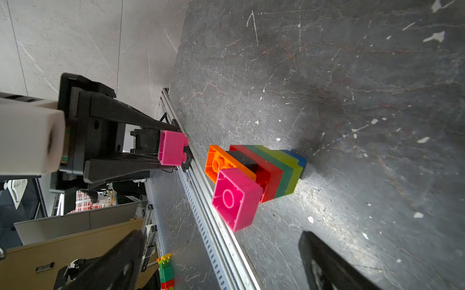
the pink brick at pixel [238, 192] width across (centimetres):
3.8
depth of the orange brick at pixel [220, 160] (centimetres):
16.7
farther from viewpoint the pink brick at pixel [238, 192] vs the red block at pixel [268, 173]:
red block
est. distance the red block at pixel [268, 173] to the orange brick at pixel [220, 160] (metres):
0.050
